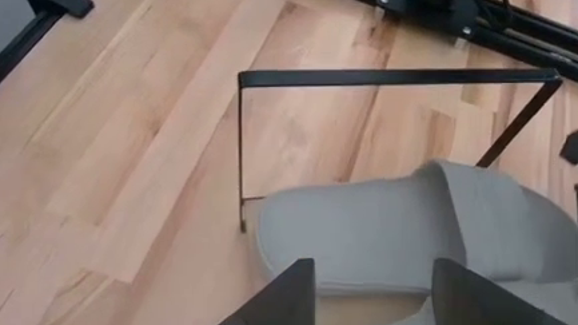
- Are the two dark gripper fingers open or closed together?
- They are open, with a gap between them.
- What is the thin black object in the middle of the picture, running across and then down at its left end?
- a thin black frame
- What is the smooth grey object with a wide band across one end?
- a slide sandal
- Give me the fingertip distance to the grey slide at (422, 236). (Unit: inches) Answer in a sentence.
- The straight-line distance between the gripper tips and the grey slide at (422, 236) is 8.5 inches.
